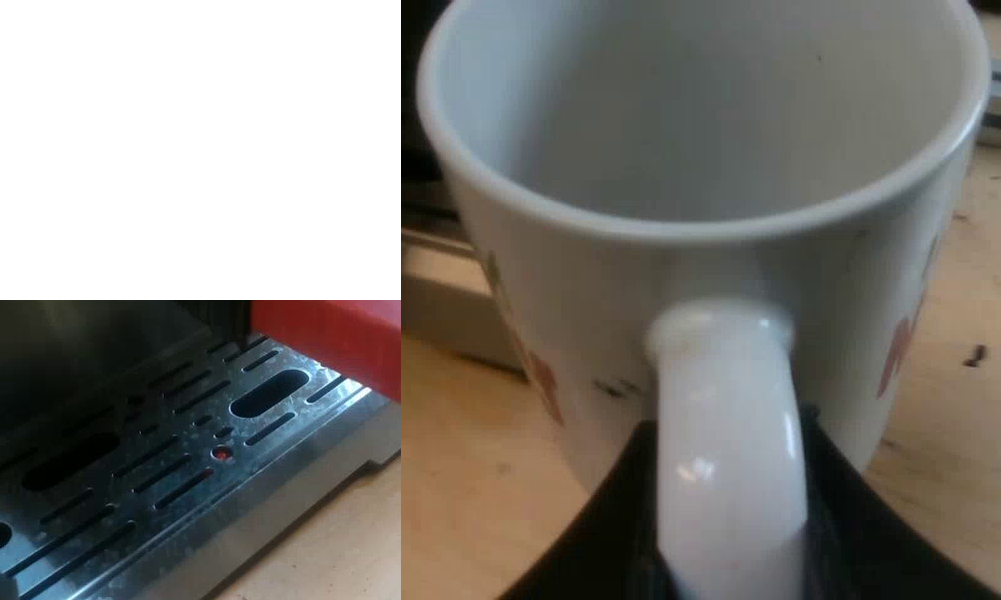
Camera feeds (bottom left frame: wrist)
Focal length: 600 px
If you measured from the camera, would pixel (208, 381) or the slotted metal drip tray located at (129, 484) be closer? The slotted metal drip tray located at (129, 484) is closest.
I need the actual distance from pixel (282, 535) to pixel (20, 350), not the on-screen one. Answer in centimeters. 16.8 cm or so.
what depth is the wooden tabletop located at (350, 553) at
Answer in centimeters. Close to 32.1 cm.
If I'm looking through this camera, how far away is pixel (282, 535) in centimeters? Roughly 33.3 cm from the viewpoint.
Please report the distance between the lens and pixel (20, 350). Answer in centimeters. 30.0 cm, roughly.
